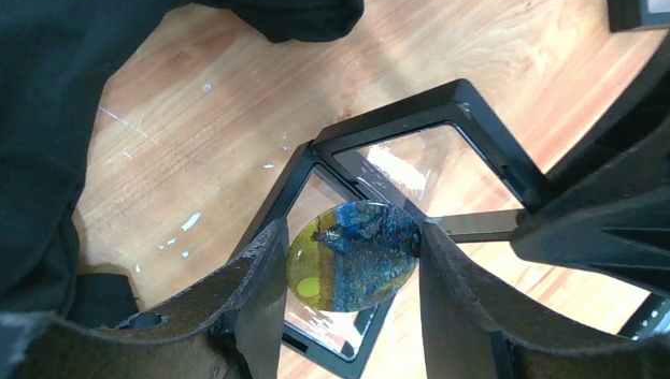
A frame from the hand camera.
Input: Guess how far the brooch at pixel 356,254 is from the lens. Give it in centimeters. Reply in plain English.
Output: The brooch at pixel 356,254 sits 13.7 cm from the camera.
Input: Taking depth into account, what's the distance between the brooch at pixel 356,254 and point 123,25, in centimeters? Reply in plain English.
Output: The distance of the brooch at pixel 356,254 from point 123,25 is about 10.1 cm.
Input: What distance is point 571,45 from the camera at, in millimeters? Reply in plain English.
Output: In camera coordinates, point 571,45 has a depth of 248 mm.
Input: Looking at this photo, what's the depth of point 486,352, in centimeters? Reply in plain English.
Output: The camera is separated from point 486,352 by 7.1 cm.
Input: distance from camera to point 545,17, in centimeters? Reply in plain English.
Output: Point 545,17 sits 24.1 cm from the camera.
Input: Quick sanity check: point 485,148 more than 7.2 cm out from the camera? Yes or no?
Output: yes
